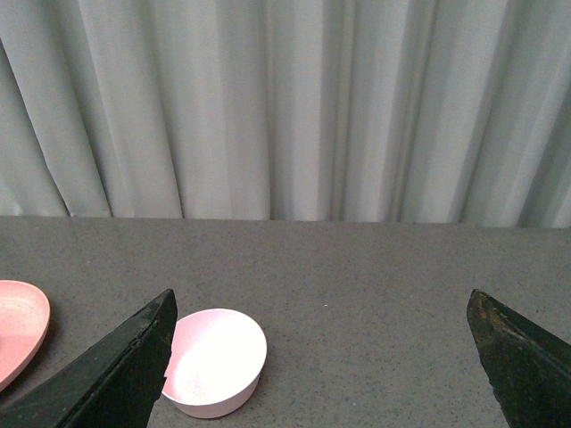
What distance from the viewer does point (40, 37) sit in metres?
0.528

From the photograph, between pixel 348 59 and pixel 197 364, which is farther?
pixel 348 59

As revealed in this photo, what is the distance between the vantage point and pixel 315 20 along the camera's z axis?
20.53 inches

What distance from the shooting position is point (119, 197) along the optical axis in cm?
69.9

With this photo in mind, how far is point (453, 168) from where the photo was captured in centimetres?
65.0

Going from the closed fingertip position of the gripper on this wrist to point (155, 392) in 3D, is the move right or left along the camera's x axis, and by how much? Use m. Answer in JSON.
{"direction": "left", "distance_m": 0.040}

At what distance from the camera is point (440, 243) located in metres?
0.639

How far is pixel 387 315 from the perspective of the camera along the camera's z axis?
0.486 metres

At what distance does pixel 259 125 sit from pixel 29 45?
1.188ft

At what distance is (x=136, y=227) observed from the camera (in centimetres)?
68.8

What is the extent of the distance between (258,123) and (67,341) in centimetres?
42.9

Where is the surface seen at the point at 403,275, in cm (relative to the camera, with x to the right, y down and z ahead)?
(18.6, 9.0, 56.0)

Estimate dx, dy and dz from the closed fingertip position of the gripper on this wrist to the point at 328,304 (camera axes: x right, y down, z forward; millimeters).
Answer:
(53, 100, 406)

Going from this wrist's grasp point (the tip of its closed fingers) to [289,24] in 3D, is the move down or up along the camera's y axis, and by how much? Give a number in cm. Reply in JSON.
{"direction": "up", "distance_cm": 31.9}

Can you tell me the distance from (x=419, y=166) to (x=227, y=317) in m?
0.472

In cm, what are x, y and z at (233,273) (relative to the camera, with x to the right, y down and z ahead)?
(-8.4, 8.8, 56.8)

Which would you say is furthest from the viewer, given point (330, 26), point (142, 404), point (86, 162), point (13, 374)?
point (86, 162)

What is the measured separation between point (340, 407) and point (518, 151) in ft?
1.779

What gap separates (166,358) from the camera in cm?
9.2

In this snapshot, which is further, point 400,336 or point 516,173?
point 516,173

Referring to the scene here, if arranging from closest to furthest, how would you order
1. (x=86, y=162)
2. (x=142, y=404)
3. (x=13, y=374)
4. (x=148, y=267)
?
(x=142, y=404), (x=13, y=374), (x=148, y=267), (x=86, y=162)

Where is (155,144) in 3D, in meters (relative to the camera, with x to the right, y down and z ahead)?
(-0.229, -0.131, 0.622)

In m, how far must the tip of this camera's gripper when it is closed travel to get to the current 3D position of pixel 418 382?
0.367

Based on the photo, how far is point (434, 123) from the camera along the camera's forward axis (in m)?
0.635

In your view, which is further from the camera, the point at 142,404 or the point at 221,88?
the point at 221,88

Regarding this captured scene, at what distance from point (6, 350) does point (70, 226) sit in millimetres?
310

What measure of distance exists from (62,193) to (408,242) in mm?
657
